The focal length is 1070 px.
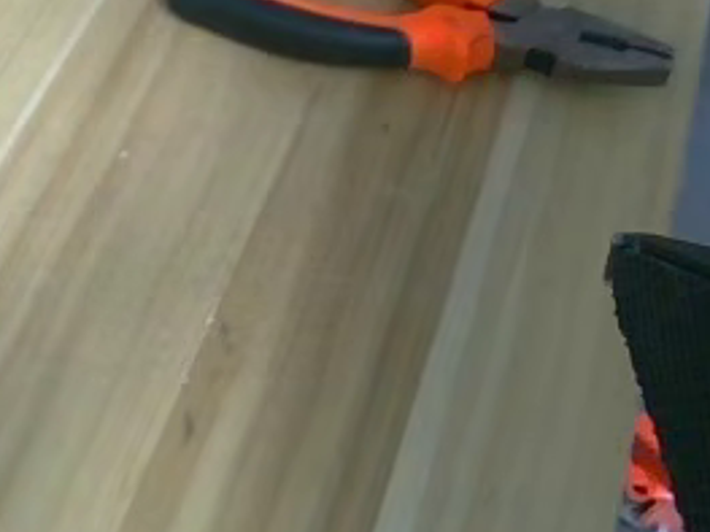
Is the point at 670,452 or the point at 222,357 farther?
the point at 222,357

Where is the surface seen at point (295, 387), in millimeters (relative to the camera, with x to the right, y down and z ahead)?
(-16, 32, 285)

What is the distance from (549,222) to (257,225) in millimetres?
85

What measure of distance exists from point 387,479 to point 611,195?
0.113 meters

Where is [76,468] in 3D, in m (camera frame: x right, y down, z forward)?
(-0.070, 0.051, 0.266)

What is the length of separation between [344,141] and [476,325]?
7.0 cm

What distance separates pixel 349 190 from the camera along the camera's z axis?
319 mm

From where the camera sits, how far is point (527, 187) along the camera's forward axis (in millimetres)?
327

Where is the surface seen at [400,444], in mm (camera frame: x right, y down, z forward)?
(11, 45, 281)

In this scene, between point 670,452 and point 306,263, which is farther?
point 306,263

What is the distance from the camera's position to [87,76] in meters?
0.328

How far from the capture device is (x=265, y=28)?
334 millimetres

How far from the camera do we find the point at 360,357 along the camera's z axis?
292 millimetres

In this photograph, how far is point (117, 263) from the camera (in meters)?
0.297

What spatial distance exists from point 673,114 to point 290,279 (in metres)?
0.135

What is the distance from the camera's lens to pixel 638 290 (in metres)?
0.108

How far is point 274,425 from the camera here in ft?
0.916

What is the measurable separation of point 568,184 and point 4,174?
0.168 metres

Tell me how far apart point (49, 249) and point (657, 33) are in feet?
0.692

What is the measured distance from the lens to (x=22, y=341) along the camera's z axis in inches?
11.07
